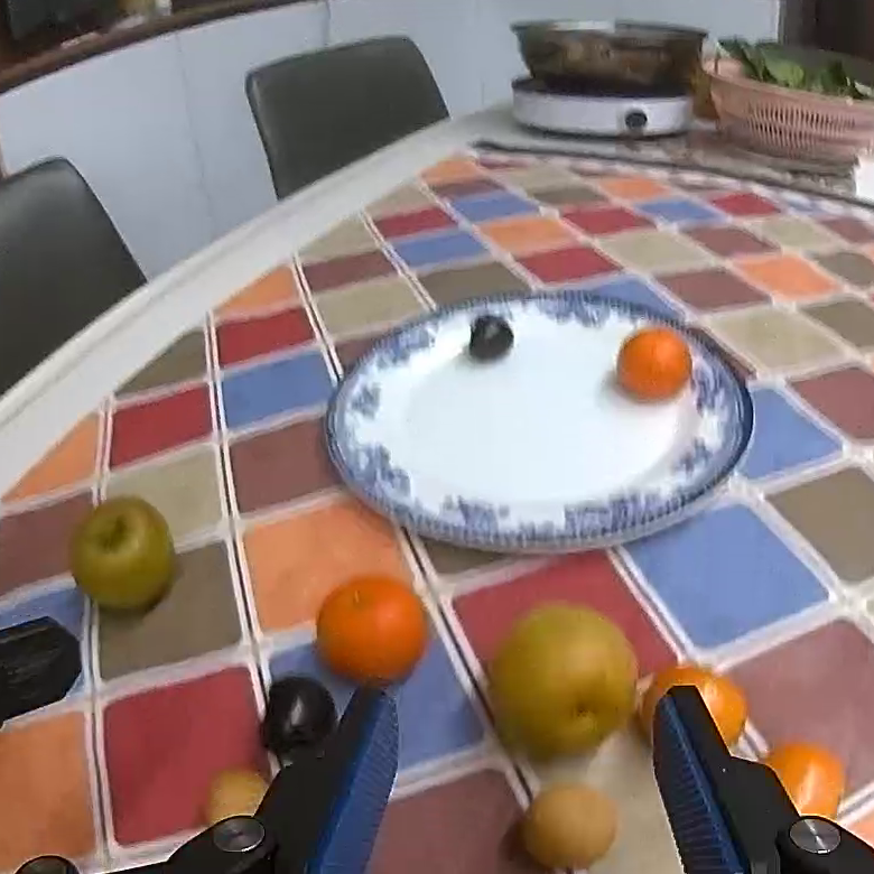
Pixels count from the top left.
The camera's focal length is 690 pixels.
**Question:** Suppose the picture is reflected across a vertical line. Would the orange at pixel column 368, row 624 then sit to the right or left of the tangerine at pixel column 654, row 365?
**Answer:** Right

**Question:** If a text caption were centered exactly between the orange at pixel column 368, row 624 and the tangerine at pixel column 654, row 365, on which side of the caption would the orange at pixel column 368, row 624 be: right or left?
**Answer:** Left

